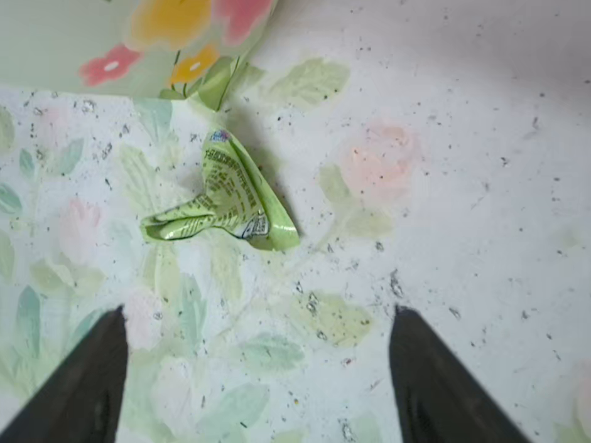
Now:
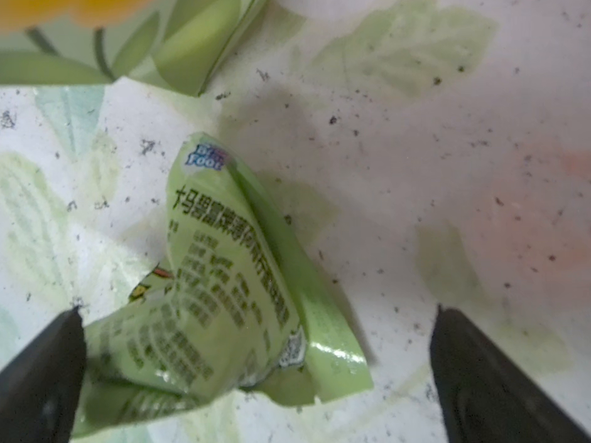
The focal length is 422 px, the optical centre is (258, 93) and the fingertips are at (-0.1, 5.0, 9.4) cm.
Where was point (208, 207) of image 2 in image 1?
[219, 155]
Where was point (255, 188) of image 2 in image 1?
[242, 149]
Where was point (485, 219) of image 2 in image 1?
[350, 160]
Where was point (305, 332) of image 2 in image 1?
[268, 219]
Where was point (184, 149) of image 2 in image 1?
[209, 133]
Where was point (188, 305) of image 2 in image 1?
[210, 186]
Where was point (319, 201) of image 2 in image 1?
[274, 158]
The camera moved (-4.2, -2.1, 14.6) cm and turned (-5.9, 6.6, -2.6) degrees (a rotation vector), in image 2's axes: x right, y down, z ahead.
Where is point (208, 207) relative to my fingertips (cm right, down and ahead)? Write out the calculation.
Match in image 1: (219, 155)
Lens distortion: small
Corrected for the turn = (219, 155) rotated by (5.9, -6.6, 2.6) degrees = (168, 109)
Parallax in y = 109 - 207 = -98 px
Pixels from centre = 109 - 93 = 16 px
Depth = (focal length * move down - pixels from centre * move ahead) / parallax = (422 * (-2.1) - 16 * 14.6) / (-98) = (-886.2 - 233.6) / (-98) = -1119.8 / (-98) = 11.4 cm
Right of the camera ≈ -1.3 cm
Down from the camera ≈ 2.9 cm
From the fingertips = (right, down, depth) - fingertips = (-1.3, 2.9, 11.4) - (-0.1, 5.0, 9.4) = (-1.2, -2.1, 2.0) cm
Is that point where the fingertips would close? no
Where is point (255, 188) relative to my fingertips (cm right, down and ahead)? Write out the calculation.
Match in image 1: (242, 149)
Lens distortion: small
Corrected for the turn = (242, 149) rotated by (5.9, -6.6, 2.6) degrees = (192, 104)
Parallax in y = 104 - 188 = -84 px
Pixels from centre = 104 - 93 = 11 px
Depth = (focal length * move down - pixels from centre * move ahead) / parallax = (422 * (-2.1) - 11 * 14.6) / (-84) = (-886.2 - 160.6) / (-84) = -1046.8 / (-84) = 12.5 cm
Right of the camera ≈ -0.1 cm
Down from the camera ≈ 2.6 cm
From the fingertips = (right, down, depth) - fingertips = (-0.1, 2.6, 12.5) - (-0.1, 5.0, 9.4) = (0.0, -2.4, 3.1) cm
Is that point where the fingertips would close? no
